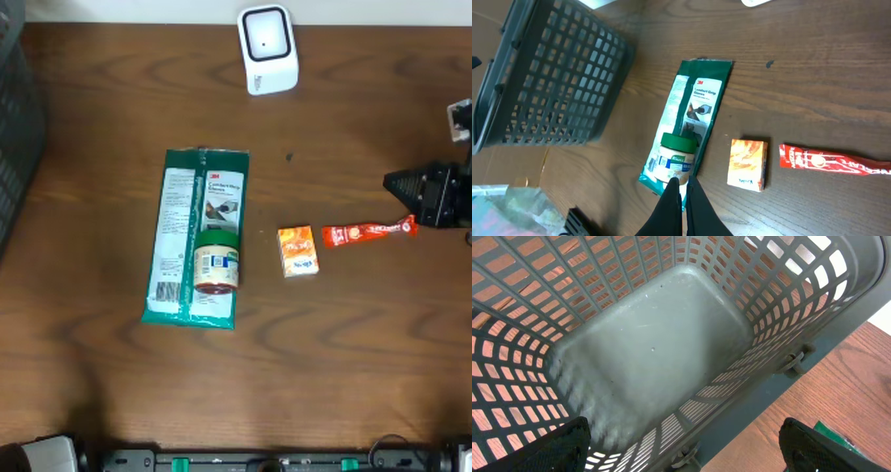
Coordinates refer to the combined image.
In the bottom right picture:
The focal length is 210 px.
Where is the green packet at x=830, y=431 left-right relative to the gripper fingers, and how far, in mm?
Answer:
Something like 284 millimetres to the right.
Estimate how far from the lens the green packet at x=830, y=431 is. Answer in mm.
Answer:
It's roughly 402 millimetres from the lens.
tcp to the grey basket at x=649, y=348 along the approach axis, how far
Answer in mm.
Answer:
294 millimetres.
How far does the grey basket at x=649, y=348 sit to either side of the jaws, in mm?
Answer:
63 millimetres to the left or so.
Tell me whether the hand should shift up or down, as the wrist camera sees it, to point at the green packet at x=830, y=431.
Answer:
Shift down, then it points at the green packet at x=830, y=431.
